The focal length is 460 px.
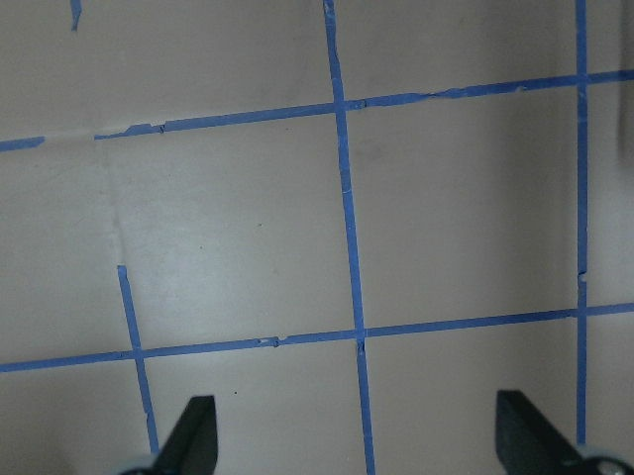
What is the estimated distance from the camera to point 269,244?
484 mm

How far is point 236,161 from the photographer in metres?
0.469

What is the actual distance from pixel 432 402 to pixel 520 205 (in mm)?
235

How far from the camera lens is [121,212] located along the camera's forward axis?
480 millimetres

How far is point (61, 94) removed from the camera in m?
0.459

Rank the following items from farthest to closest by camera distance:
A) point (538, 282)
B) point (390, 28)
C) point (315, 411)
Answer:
point (315, 411) → point (538, 282) → point (390, 28)

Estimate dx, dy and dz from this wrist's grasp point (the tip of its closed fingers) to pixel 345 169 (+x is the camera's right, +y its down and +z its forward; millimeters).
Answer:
(15, -127, 308)

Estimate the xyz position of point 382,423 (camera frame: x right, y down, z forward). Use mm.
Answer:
(72, 210, 521)

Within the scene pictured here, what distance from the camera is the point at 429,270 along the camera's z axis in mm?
486

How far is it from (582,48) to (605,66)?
2.9cm

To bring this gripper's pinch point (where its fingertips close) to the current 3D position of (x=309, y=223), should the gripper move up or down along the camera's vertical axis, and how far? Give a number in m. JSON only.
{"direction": "up", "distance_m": 0.073}

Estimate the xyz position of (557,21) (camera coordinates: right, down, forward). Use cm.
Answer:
(22.8, -20.7, 43.8)

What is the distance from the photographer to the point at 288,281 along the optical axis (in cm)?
49.1

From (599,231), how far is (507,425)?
1.369ft

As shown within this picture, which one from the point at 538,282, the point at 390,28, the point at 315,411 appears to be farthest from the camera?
the point at 315,411

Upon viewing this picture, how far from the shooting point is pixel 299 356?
507 mm

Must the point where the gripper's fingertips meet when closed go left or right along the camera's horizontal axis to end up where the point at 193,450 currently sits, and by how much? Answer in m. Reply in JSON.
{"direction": "left", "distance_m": 0.045}

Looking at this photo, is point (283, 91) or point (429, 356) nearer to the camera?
point (283, 91)

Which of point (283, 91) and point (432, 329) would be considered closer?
point (283, 91)

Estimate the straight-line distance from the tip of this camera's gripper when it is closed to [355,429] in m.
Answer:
0.398

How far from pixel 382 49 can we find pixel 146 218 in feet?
0.963

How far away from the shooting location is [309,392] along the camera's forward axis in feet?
1.690

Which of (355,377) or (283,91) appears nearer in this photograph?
(283,91)

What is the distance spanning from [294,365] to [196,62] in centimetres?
33.2

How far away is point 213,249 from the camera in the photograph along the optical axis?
48.6 centimetres

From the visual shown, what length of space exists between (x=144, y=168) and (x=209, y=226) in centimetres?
8.8

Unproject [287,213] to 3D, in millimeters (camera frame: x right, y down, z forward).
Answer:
(-32, -25, 478)
